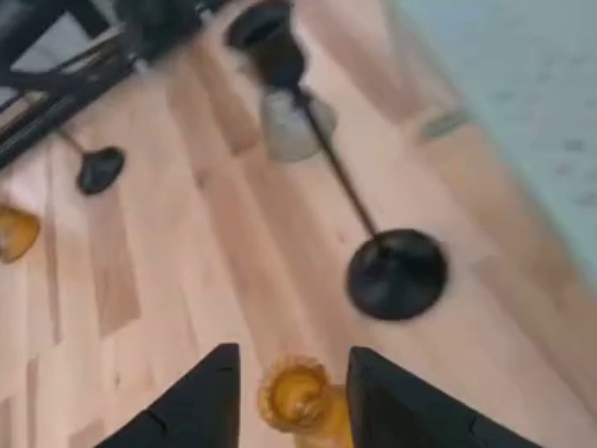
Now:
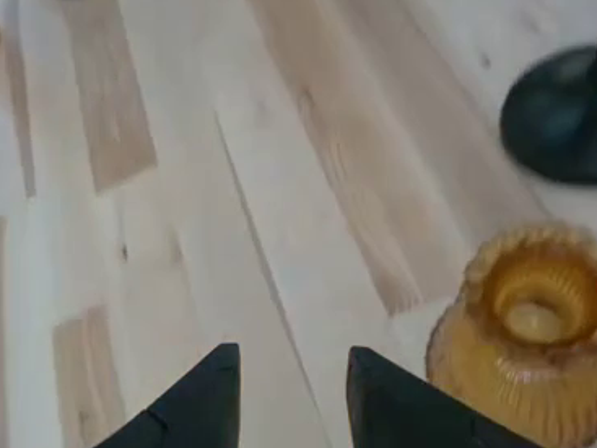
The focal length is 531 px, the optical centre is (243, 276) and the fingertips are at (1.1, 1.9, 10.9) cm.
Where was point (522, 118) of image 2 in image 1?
[355, 279]
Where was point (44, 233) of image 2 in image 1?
[65, 369]
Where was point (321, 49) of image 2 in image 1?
[244, 230]
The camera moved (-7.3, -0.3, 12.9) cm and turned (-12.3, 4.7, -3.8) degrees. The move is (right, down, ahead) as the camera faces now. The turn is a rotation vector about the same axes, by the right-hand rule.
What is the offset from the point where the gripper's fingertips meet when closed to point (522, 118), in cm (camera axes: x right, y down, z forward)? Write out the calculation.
Match in image 1: (355, 279)
Lens distortion: small
With the camera's turn undone = (355, 279) rotated by (12.3, -4.7, 3.8) degrees = (315, 170)
Parallax in x = 315 - 522 = -207 px
Pixels from centre = 315 - 243 = 72 px
Depth = (focal length * move right - pixels from centre * move ahead) / parallax = (531 * (-7.3) - 72 * 12.9) / (-207) = (-3876.3 - 928.8) / (-207) = -4805.1 / (-207) = 23.2 cm
Right of the camera = (x - centre x) * depth / focal length = (522 - 243) * 23.2 / 531 = 12.2 cm
Down from the camera = (y - centre y) * depth / focal length = (118 - 276) * 23.2 / 531 = -6.9 cm
Offset = (right, down, depth) - fingertips = (12.2, -6.9, 23.2) - (1.1, 1.9, 10.9) = (11.1, -8.8, 12.3) cm
Would the fingertips close on that exact spot? no
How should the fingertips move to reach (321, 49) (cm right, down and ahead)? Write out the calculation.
Match in image 1: (244, 230)
Lens distortion: small
With the camera's turn undone = (244, 230) rotated by (12.3, -4.7, 3.8) degrees = (206, 109)
Parallax in x = 206 - 321 = -115 px
Pixels from centre = 206 - 243 = -37 px
Depth = (focal length * move right - pixels from centre * move ahead) / parallax = (531 * (-7.3) - (-37) * 12.9) / (-115) = (-3876.3 - (-477.3)) / (-115) = -3399 / (-115) = 29.6 cm
Right of the camera = (x - centre x) * depth / focal length = (321 - 243) * 29.6 / 531 = 4.3 cm
Down from the camera = (y - centre y) * depth / focal length = (49 - 276) * 29.6 / 531 = -12.7 cm
Offset = (right, down, depth) - fingertips = (4.3, -12.7, 29.6) - (1.1, 1.9, 10.9) = (3.2, -14.6, 18.7) cm
Would the fingertips close on that exact spot? no
